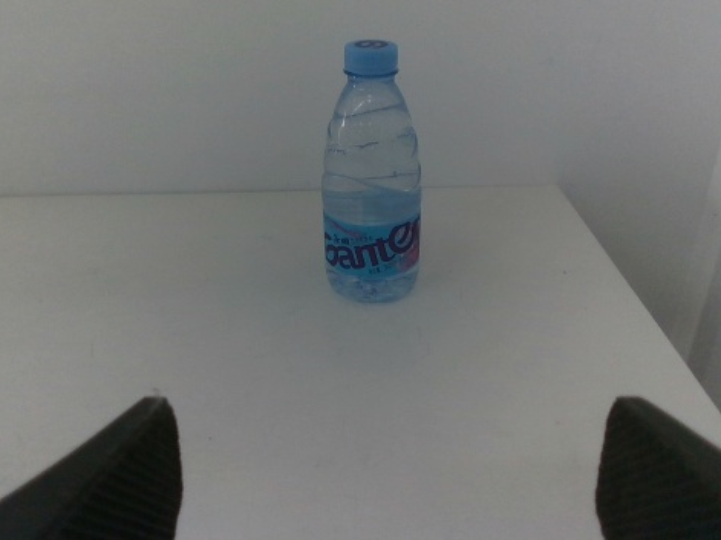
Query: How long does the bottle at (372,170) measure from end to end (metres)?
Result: Looks like 0.165m.
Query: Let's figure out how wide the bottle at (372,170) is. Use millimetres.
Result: Probably around 59mm.
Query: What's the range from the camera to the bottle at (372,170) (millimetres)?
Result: Roughly 417mm from the viewpoint.
